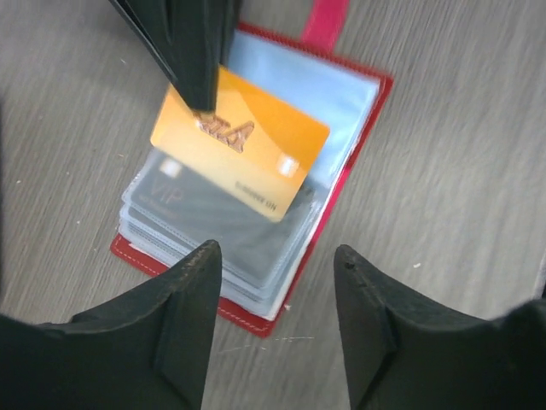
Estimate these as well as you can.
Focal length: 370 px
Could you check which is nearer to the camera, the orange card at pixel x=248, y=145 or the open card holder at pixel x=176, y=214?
The orange card
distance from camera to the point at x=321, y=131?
169 millimeters
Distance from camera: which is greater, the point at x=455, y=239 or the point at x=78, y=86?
The point at x=78, y=86
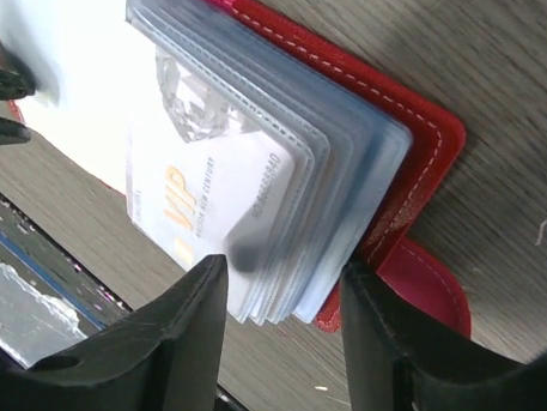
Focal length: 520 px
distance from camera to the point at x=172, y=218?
159 millimeters
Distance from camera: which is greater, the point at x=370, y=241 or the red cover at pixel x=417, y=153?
The point at x=370, y=241
